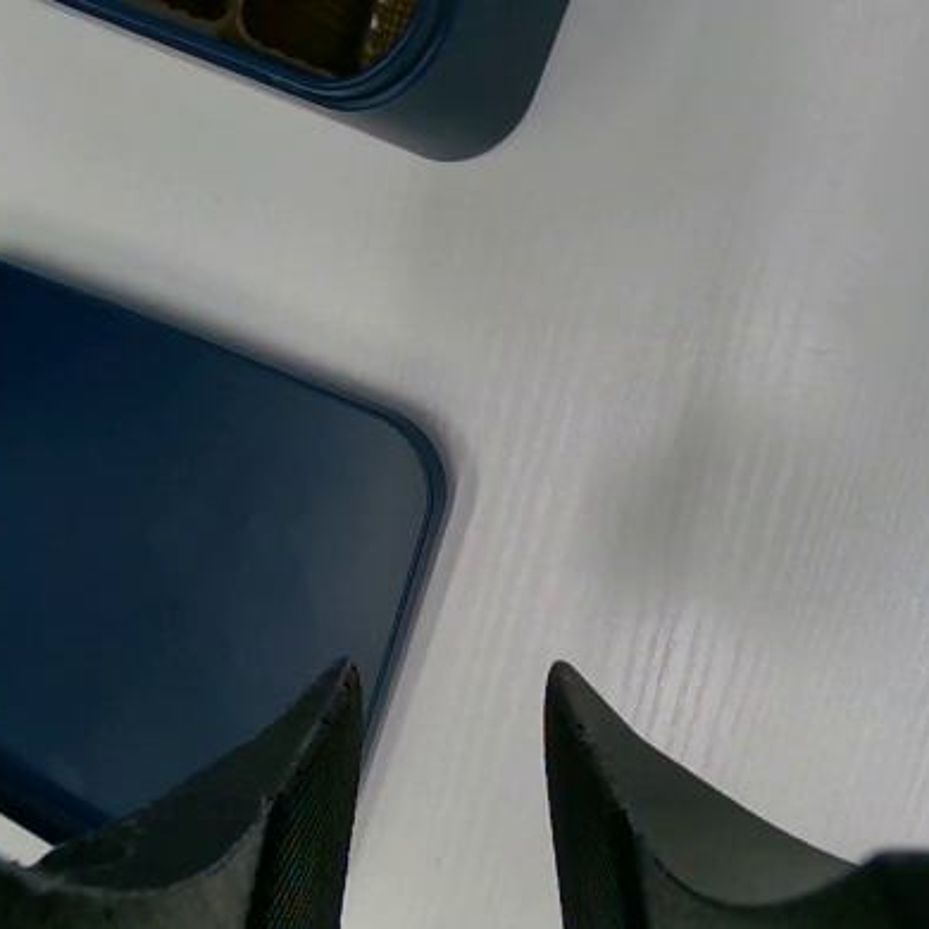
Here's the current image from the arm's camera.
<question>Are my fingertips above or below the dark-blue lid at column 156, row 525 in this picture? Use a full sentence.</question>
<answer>The fingertips appear below the dark-blue lid at column 156, row 525 in the picture.</answer>
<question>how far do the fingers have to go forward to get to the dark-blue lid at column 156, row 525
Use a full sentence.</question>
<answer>The dark-blue lid at column 156, row 525 lies ahead of the gripper tips, along the gripper axis, by 4.5 in.</answer>
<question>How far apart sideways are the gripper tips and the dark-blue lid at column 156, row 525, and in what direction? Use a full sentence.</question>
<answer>The lateral shift required before the jaws line up with the dark-blue lid at column 156, row 525 is 3.7 in to the left.</answer>
